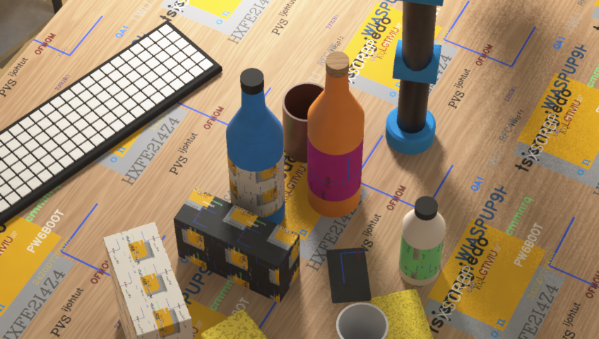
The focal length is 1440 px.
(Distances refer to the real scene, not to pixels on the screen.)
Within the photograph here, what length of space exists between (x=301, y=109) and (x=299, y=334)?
0.353 m

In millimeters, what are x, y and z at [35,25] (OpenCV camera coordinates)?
(-564, -307, 3084)

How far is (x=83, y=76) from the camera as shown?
2180 millimetres

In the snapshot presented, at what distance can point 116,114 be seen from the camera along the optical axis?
213.4 centimetres

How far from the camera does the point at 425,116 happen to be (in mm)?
2076

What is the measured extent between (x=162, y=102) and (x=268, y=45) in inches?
7.85

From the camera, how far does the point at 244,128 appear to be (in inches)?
73.30

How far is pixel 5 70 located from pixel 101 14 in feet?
2.700

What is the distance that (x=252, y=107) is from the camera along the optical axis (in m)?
1.834

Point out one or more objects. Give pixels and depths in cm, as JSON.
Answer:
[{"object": "bottle", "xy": [422, 243], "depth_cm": 189.3}]

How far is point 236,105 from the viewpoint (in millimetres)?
2164

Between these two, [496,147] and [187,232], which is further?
[496,147]

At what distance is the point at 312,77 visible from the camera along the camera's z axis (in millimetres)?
2196

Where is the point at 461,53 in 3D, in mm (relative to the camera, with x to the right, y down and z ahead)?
(250, -179, 2222)

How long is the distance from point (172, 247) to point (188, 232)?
8.5 cm

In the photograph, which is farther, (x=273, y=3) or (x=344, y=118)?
(x=273, y=3)

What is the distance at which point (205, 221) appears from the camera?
192.8cm
